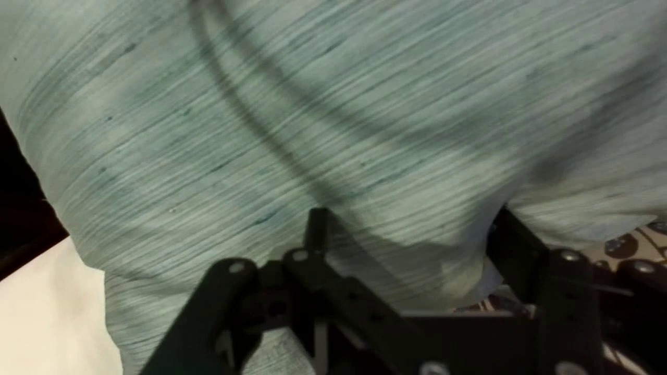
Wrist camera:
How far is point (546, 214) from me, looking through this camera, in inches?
6.1 inches

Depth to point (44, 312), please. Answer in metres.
0.471 metres

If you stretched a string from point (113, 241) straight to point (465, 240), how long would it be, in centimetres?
16.6 centimetres

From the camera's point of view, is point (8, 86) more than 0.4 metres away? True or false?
false

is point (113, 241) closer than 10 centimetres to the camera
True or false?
false

